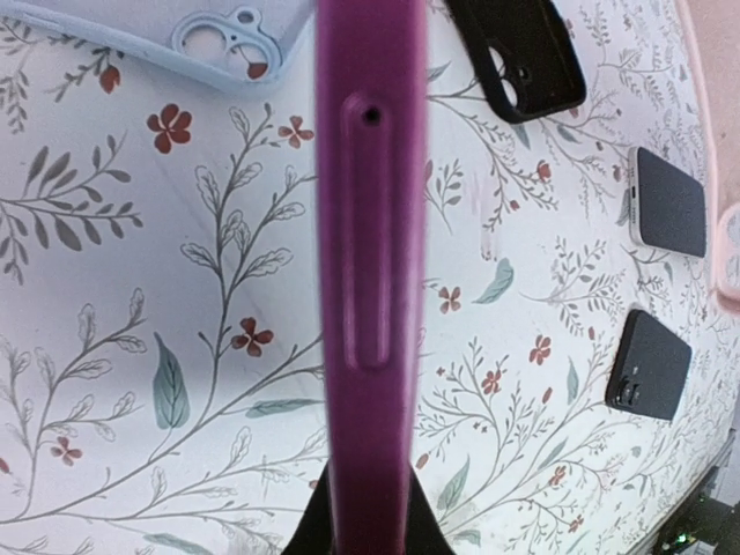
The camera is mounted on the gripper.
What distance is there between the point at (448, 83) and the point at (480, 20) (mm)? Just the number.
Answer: 45
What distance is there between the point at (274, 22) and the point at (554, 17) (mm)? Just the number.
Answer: 164
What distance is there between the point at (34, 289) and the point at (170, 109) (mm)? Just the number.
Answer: 79
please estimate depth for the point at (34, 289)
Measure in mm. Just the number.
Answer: 102
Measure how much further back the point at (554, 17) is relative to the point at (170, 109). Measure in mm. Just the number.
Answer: 62
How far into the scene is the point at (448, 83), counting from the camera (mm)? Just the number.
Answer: 161
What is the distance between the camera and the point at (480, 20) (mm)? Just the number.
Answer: 163
